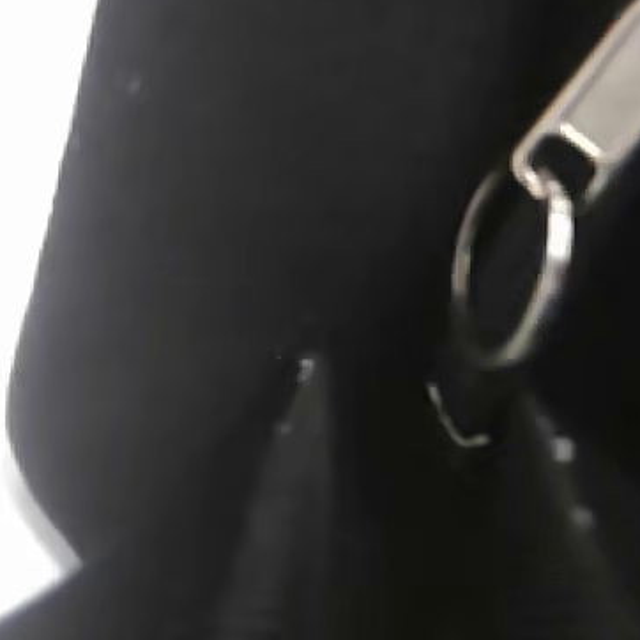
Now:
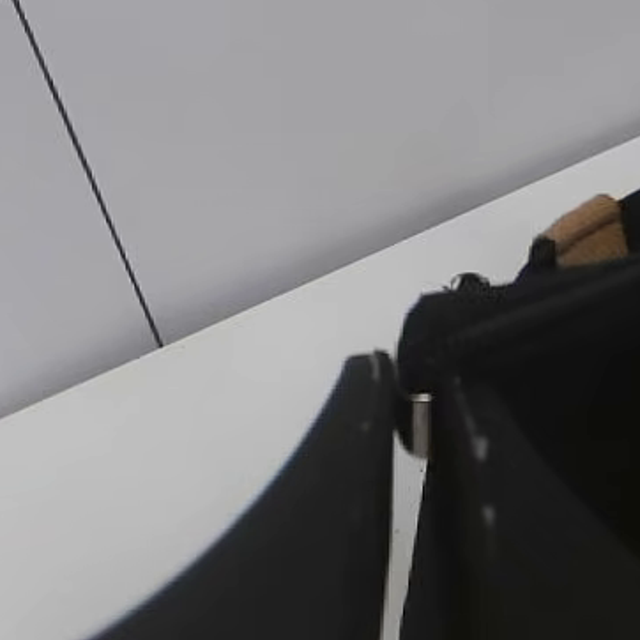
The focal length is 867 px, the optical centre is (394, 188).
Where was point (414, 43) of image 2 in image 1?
out of view
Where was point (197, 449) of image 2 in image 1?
out of view
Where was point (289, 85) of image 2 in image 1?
out of view
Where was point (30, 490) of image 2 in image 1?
out of view
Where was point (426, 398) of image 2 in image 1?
on the gripper
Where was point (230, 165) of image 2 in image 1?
out of view
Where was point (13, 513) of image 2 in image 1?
out of view
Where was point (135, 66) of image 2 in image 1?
out of view
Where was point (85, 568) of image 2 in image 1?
out of view
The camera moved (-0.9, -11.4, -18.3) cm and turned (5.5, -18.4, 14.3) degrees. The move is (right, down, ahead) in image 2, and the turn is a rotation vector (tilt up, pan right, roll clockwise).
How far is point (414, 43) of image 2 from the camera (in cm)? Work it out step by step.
Match in image 1: out of view, so can't triangulate
Estimated depth ≈ 52.0 cm
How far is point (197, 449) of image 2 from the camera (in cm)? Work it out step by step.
Match in image 1: out of view, so can't triangulate
Estimated depth ≈ 45.1 cm
